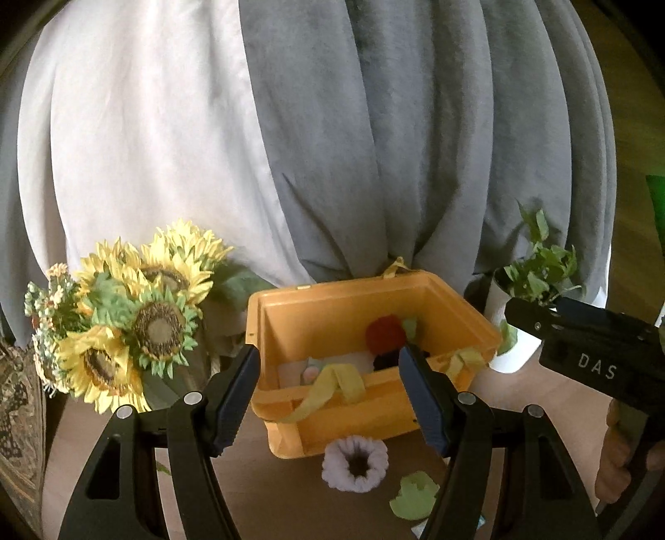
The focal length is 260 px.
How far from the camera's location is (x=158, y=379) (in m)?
0.201

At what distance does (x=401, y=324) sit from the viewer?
37.2cm

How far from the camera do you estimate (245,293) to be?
0.329m

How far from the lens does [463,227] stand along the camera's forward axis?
33.8 cm

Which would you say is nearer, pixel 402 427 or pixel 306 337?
pixel 402 427

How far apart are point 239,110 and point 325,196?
184 millimetres

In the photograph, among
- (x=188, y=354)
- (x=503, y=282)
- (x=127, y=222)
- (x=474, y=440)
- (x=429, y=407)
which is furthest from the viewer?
(x=503, y=282)

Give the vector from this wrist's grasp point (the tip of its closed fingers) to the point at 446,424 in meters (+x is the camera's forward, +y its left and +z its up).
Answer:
(-0.065, -0.037, -0.010)

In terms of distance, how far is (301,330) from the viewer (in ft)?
1.245

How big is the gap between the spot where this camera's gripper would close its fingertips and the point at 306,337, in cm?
26.5

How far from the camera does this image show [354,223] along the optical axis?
0.344 meters

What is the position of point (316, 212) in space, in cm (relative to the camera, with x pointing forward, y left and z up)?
(36.6, 1.9, 10.2)

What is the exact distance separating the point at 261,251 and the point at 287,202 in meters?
0.099

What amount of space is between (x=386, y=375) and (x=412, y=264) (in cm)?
25.5

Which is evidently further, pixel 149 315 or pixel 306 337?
pixel 306 337

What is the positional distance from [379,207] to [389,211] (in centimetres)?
2.5

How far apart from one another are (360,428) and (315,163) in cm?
33.5

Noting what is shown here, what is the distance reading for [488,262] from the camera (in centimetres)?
46.8

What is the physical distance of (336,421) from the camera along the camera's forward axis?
0.830 feet

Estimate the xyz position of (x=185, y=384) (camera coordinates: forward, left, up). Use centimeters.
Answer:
(23.2, 15.7, -11.2)

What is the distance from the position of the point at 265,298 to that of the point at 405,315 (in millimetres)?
228

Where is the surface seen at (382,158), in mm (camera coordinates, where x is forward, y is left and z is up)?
(308, -71, 165)

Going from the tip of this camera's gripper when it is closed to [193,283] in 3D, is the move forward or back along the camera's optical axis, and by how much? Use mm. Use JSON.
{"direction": "forward", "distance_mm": 86}

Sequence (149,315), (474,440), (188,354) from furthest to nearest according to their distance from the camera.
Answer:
(188,354)
(149,315)
(474,440)

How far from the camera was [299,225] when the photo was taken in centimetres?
40.9

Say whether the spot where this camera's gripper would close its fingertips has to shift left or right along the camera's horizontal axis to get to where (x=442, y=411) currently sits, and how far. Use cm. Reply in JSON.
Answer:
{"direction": "right", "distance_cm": 3.7}
